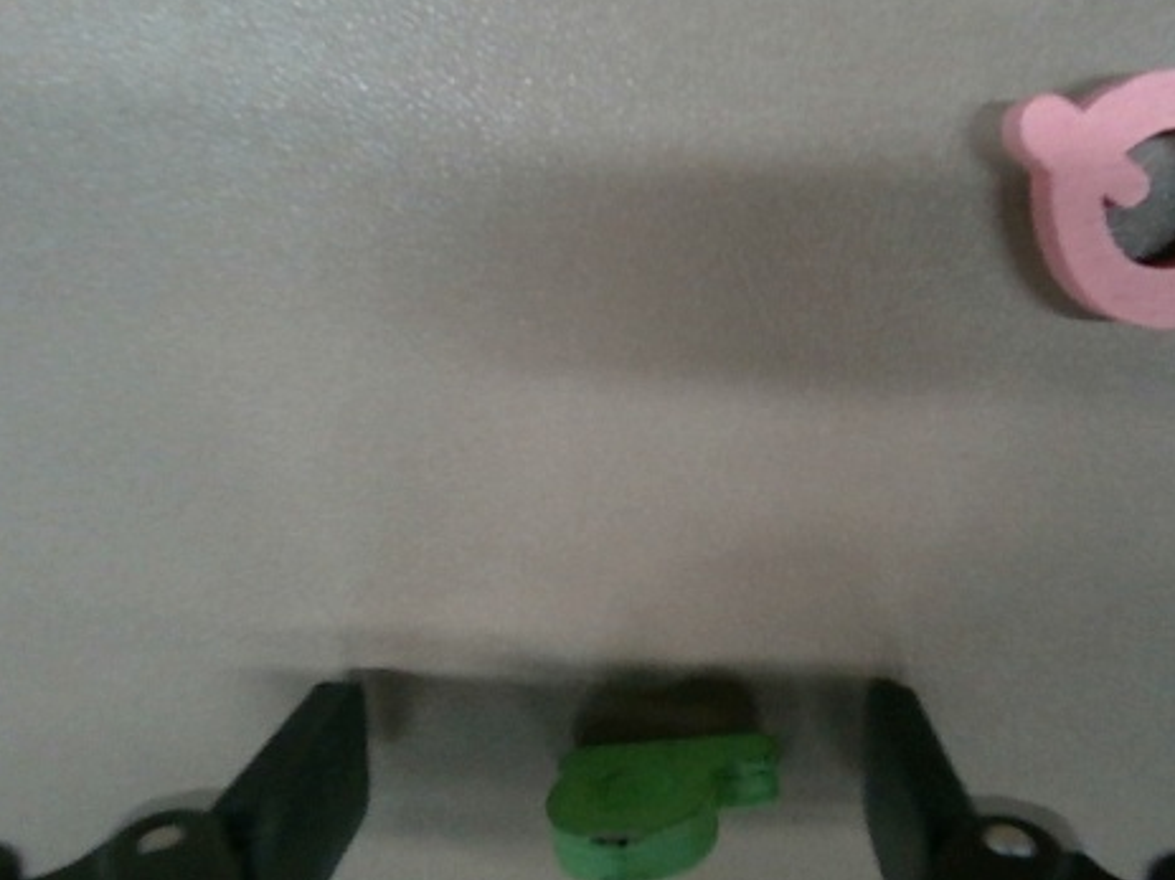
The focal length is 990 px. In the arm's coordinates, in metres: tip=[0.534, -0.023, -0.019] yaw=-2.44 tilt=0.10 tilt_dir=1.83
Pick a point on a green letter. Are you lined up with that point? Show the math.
Green letter: at (661, 810)
Going straight down, the gripper lands at: (613, 752)
Error right in the image ≈ 0.010 m
Error up in the image ≈ 0.009 m (measured parallel to the ground, though from here the point appears below the landing spot)
Image right, in the arm's axes = (cos(yaw), sin(yaw)) = (cos(-2.44), sin(-2.44)) = (-0.764, -0.645)
Image up, in the arm's axes = (-sin(yaw), cos(yaw)) = (0.645, -0.764)
Move = error right · image right + error up · image up = 0.010 · (-0.764, -0.645) + 0.009 · (0.645, -0.764) = (-0.002, -0.013) m
New position = tip + move = (0.534, -0.023) + (-0.002, -0.013) = (0.532, -0.036) m
Length of the move = √((-0.002)² + (-0.013)²) = 0.013 m
Lined up (within 0.02 m)? 0.013 < 0.02, so yes
